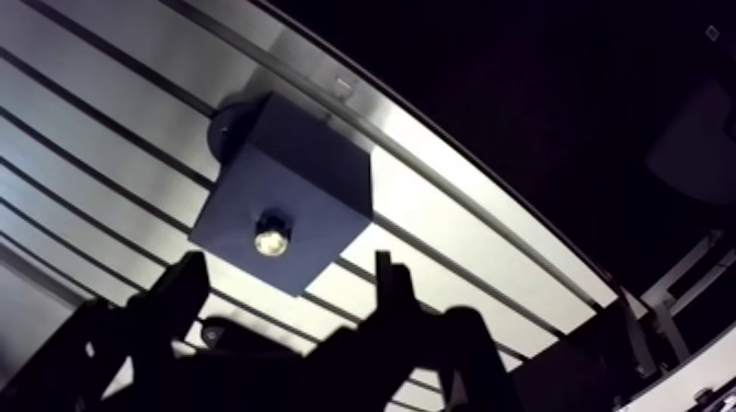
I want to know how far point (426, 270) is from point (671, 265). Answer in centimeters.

190.5

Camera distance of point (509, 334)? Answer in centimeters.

38.6

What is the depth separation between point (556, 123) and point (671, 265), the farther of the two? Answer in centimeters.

52.3

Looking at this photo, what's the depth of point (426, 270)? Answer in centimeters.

33.0

